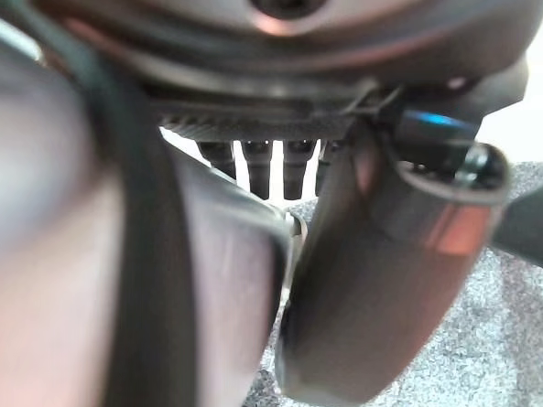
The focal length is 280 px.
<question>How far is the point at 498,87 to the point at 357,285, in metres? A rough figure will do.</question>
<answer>0.05 m</answer>
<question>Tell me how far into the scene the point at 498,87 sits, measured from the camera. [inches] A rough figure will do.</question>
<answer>2 in</answer>
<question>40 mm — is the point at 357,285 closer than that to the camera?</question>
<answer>no</answer>
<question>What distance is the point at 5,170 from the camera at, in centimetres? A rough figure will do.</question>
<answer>4 cm</answer>
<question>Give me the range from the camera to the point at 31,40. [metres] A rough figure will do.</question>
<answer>0.05 m</answer>
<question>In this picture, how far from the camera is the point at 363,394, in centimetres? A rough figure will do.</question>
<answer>8 cm</answer>
